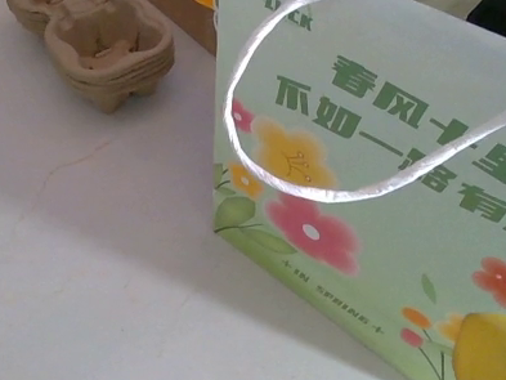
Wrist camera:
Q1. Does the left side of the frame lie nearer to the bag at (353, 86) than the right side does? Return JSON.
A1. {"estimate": "no"}

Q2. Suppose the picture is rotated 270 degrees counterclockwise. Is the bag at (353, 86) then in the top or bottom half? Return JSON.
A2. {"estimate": "bottom"}

